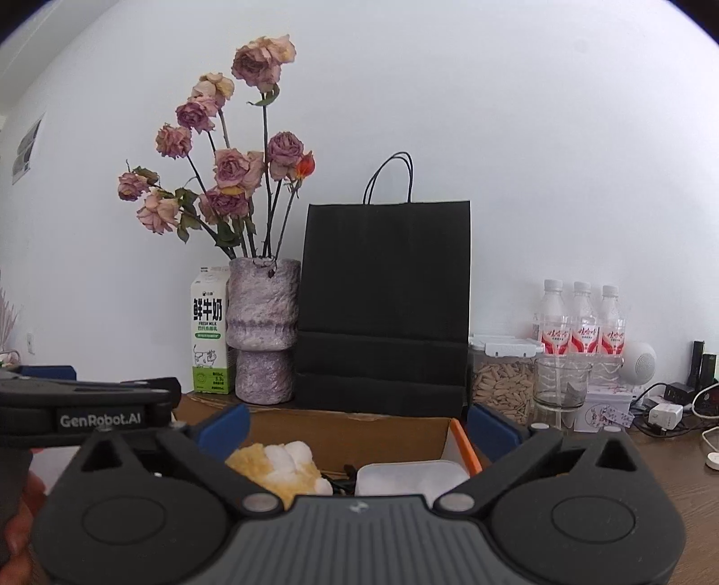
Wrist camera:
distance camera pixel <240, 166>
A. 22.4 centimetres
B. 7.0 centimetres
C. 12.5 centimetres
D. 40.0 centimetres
D. 40.0 centimetres
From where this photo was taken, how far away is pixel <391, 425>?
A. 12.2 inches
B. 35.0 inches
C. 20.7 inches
A. 12.2 inches
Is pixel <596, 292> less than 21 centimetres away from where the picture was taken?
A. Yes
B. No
B. No
